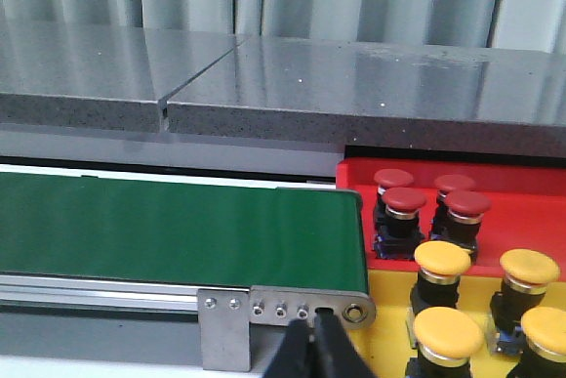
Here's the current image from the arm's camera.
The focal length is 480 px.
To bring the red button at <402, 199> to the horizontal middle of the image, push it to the left.
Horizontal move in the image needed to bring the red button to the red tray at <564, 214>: right.
